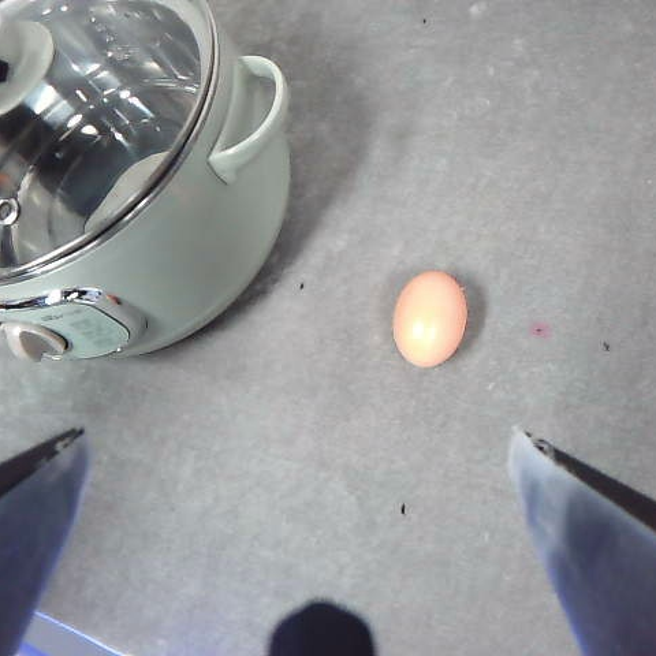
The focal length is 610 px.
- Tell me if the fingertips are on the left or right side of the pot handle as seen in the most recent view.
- Right.
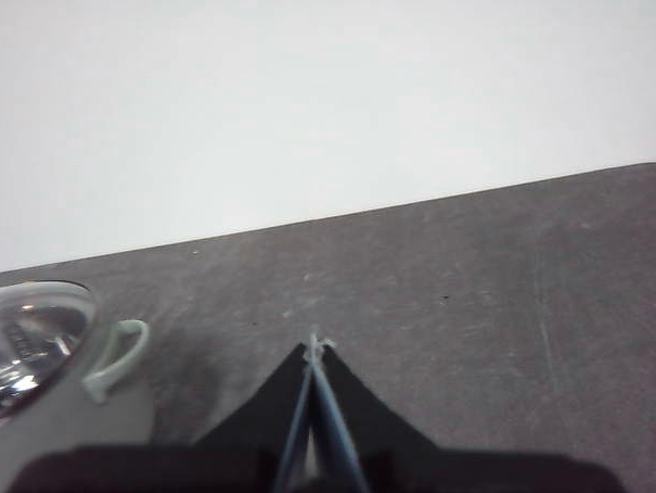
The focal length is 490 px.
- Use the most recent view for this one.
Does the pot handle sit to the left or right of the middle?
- Left.
